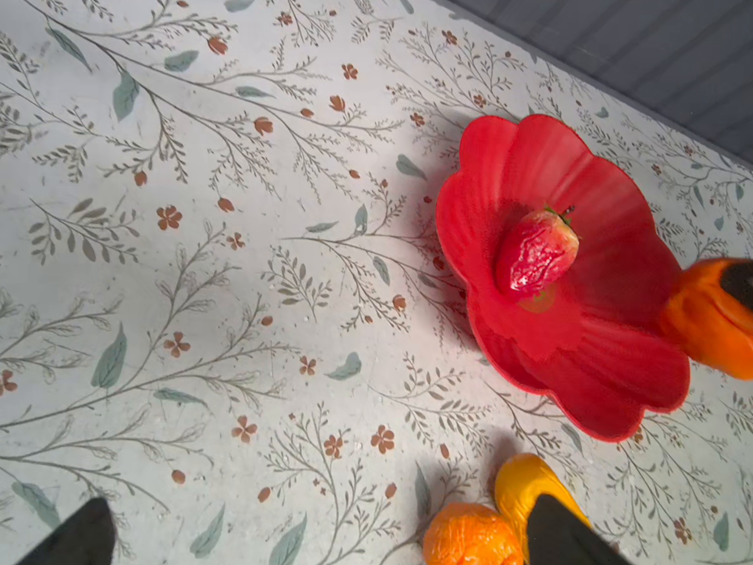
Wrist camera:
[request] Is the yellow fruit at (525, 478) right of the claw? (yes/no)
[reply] yes
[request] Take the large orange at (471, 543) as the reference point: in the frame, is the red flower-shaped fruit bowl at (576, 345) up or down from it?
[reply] up
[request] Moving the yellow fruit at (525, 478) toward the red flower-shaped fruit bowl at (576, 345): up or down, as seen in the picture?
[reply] up
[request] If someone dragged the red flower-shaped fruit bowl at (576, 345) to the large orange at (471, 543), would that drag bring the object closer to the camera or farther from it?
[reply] closer
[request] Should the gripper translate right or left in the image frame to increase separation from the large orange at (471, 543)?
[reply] left
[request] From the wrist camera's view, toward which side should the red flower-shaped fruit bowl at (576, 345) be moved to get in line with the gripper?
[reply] left
